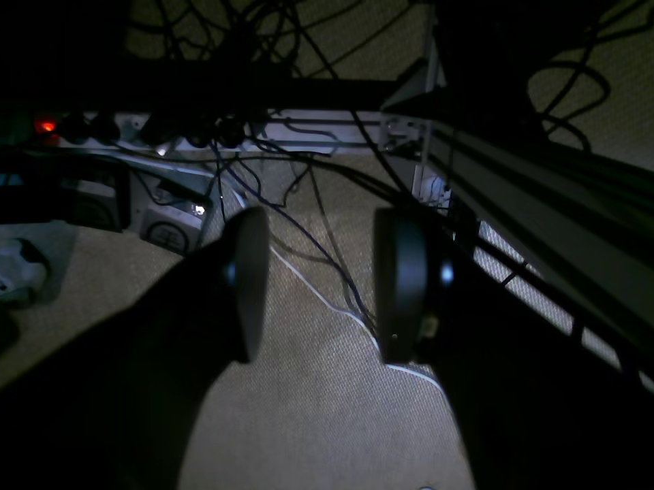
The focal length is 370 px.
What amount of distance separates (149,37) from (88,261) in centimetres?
39.7

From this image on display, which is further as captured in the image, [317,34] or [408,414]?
[408,414]

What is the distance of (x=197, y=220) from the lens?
57.9 cm

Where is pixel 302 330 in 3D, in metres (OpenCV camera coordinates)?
(-0.045, 0.158, 0.682)

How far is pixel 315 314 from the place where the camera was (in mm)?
667

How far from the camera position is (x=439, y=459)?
0.798 m

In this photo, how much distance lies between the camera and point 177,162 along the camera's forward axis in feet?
1.803

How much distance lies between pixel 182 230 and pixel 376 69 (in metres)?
0.374

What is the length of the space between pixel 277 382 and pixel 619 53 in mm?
777

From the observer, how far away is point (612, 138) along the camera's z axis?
0.556 m

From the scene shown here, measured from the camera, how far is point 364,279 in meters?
0.639

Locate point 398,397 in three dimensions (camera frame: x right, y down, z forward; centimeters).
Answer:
(14.3, 30.5, 73.3)

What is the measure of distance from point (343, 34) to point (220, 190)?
28.2 cm

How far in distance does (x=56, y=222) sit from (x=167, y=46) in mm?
367

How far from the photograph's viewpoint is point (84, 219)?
58.0cm

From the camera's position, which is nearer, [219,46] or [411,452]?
[219,46]

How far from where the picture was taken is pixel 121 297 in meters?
0.685

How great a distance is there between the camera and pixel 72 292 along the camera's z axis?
0.688m

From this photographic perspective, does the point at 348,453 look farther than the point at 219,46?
Yes

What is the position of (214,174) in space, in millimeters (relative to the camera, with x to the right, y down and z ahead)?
(-170, -107, 563)

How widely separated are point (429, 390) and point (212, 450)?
1.645ft
